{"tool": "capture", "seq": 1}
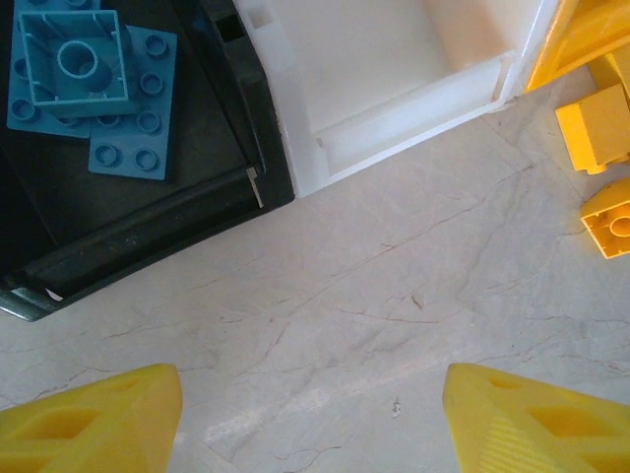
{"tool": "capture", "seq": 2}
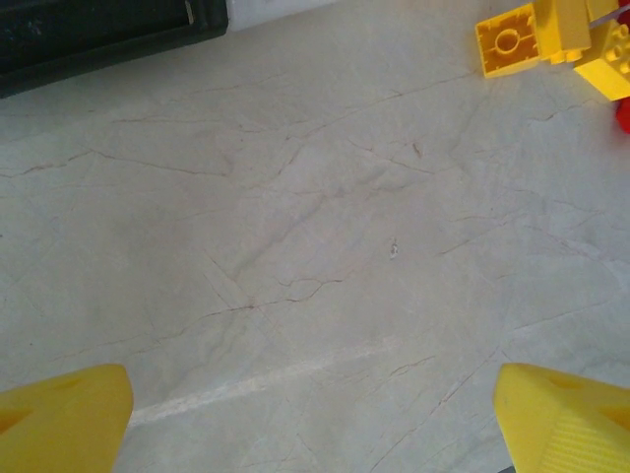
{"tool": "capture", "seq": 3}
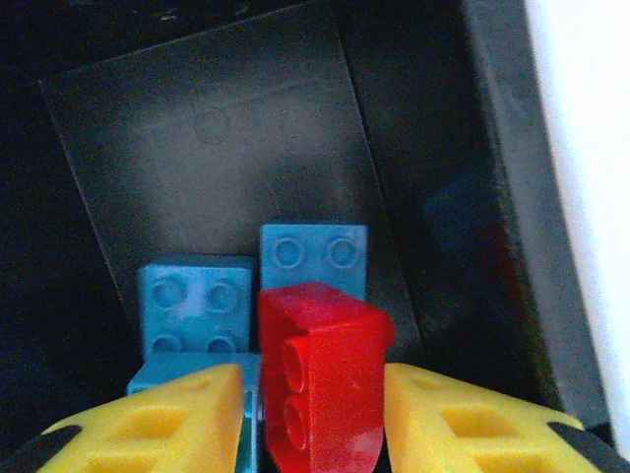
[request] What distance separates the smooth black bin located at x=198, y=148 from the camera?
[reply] Approx. 13.0 cm.
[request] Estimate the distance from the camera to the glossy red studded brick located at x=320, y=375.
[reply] Approx. 8.1 cm.
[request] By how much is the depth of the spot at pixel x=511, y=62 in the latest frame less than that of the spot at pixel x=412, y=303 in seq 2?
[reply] 17.6 cm.
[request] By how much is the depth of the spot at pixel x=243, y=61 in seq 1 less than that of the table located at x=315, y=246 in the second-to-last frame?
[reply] 9.3 cm.
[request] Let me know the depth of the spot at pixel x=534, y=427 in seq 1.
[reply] Approx. 6.2 cm.
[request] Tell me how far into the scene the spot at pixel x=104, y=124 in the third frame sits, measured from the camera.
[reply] Approx. 12.7 cm.
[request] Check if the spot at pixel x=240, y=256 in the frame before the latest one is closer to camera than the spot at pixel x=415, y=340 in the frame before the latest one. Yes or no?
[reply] Yes.
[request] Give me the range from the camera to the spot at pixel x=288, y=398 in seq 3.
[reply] Approx. 8.8 cm.
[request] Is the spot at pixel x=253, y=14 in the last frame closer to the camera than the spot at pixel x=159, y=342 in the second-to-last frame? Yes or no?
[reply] Yes.
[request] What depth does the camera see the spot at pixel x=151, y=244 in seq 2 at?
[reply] Approx. 18.0 cm.
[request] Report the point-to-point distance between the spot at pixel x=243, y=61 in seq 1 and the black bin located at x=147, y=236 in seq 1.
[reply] Approx. 7.7 cm.
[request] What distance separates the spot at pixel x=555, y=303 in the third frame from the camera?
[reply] Approx. 6.2 cm.
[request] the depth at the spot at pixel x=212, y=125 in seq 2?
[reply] Approx. 18.9 cm.
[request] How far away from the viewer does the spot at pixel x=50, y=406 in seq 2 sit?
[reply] Approx. 6.9 cm.
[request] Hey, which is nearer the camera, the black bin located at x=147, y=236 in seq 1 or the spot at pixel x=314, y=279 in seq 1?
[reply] The black bin located at x=147, y=236 in seq 1.
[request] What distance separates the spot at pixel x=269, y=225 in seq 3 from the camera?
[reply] Approx. 11.3 cm.
